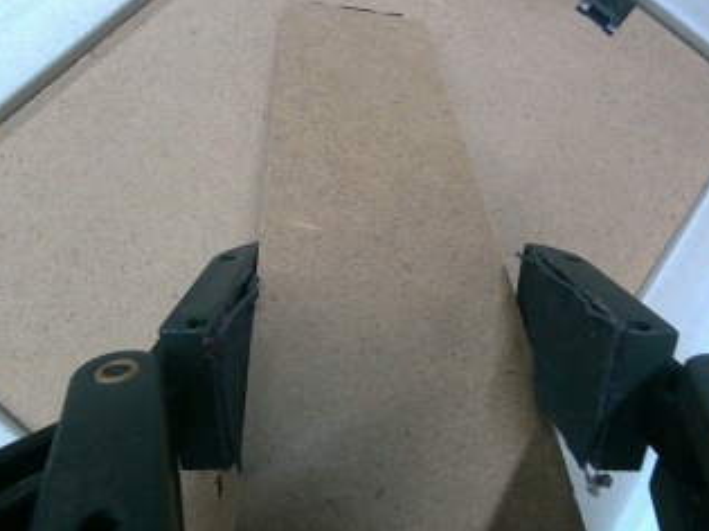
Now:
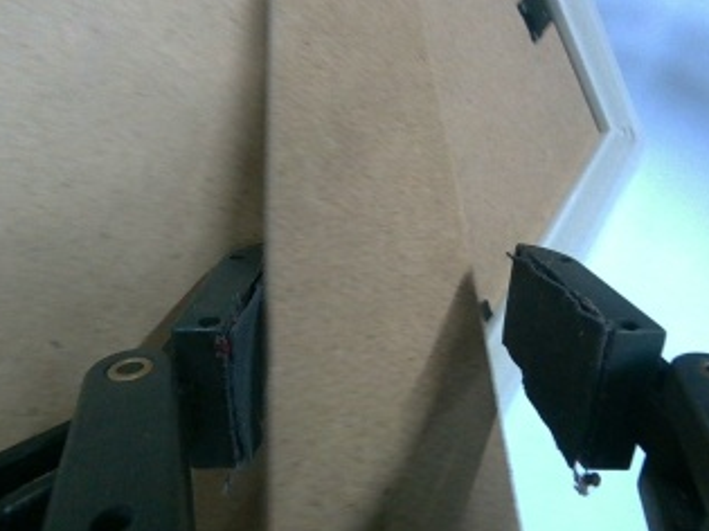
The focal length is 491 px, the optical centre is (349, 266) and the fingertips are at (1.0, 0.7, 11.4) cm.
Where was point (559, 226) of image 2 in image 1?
[696, 220]
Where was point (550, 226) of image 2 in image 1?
[685, 223]
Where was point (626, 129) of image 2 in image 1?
out of view
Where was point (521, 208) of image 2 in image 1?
[632, 209]
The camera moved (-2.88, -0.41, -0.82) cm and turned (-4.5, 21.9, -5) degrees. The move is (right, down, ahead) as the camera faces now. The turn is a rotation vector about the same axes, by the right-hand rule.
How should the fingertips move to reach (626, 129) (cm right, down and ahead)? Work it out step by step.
Match in image 1: out of view, so can't triangulate
Depth by eye ≈ 21.0 cm
Right of the camera ≈ 12.0 cm
Down from the camera ≈ -5.9 cm
From the fingertips = (right, down, depth) - fingertips = (12.0, -5.9, 21.0) - (1.0, 0.7, 11.4) = (11.0, -6.6, 9.6) cm
Between the fingers? no
